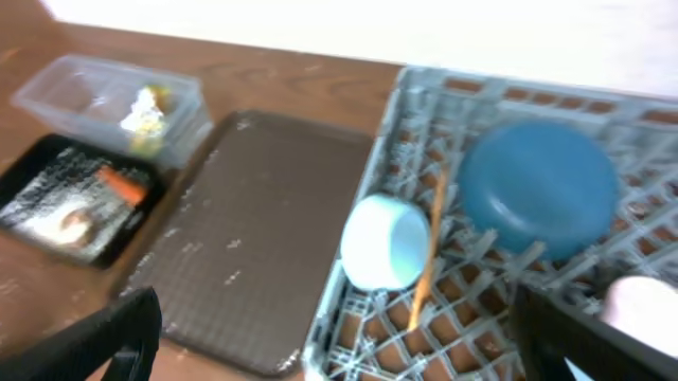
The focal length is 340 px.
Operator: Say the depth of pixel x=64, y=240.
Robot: about 20.9 in
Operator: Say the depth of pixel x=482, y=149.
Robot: about 18.0 in
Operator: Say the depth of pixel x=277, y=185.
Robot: about 22.2 in
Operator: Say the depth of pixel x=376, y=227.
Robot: about 15.0 in
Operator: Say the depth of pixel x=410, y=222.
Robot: about 16.1 in
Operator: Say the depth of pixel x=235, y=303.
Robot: about 18.3 in
